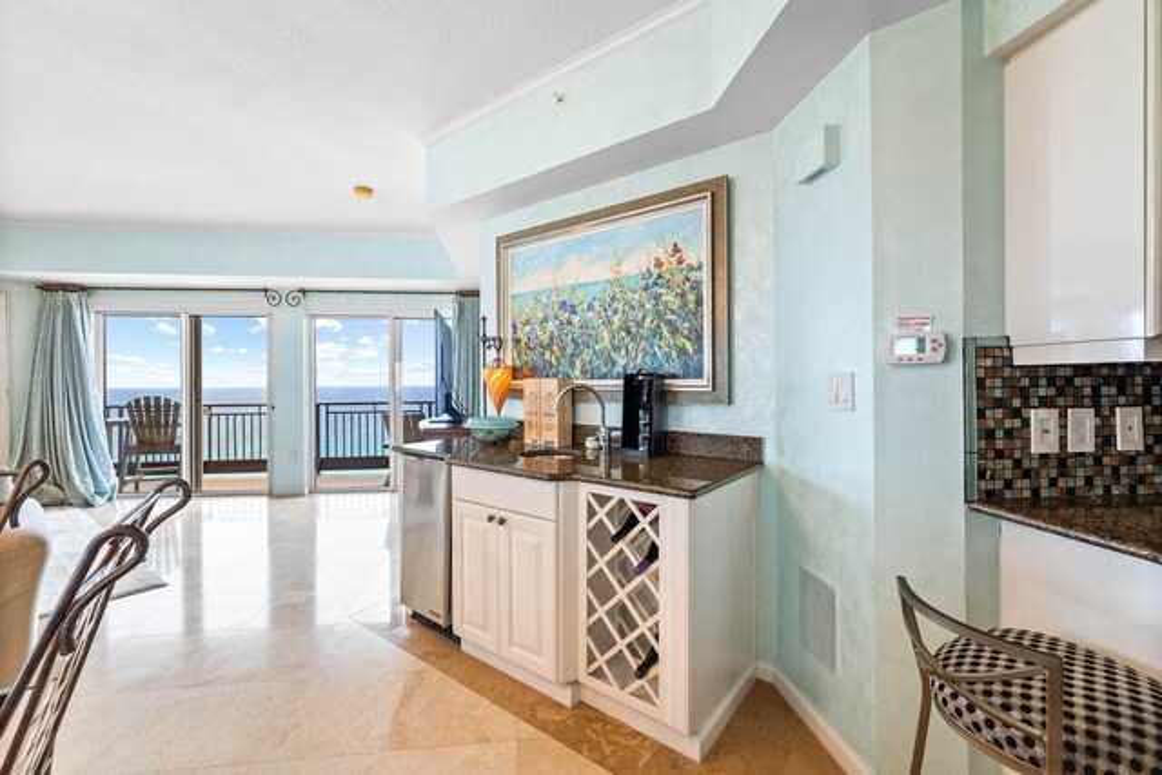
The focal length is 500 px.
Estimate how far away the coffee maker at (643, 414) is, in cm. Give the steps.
Opposite edges: (642, 371), (642, 456)
True span: about 38.5 cm
Apparent span = 456 - 371 = 85 px
Distance from the camera = focal length * true span / apparent span = 500 * 38.5 / 85 = 226.5 cm
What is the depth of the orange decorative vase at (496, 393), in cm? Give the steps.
Opposite edges: (498, 365), (498, 415)
True span: about 29.8 cm
Apparent span = 415 - 365 = 50 px
Distance from the camera = focal length * true span / apparent span = 500 * 29.8 / 50 = 298.0 cm
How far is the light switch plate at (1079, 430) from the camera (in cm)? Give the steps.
Opposite edges: (1081, 407), (1081, 453)
True span: about 12.7 cm
Apparent span = 453 - 407 = 46 px
Distance from the camera = focal length * true span / apparent span = 500 * 12.7 / 46 = 138.0 cm
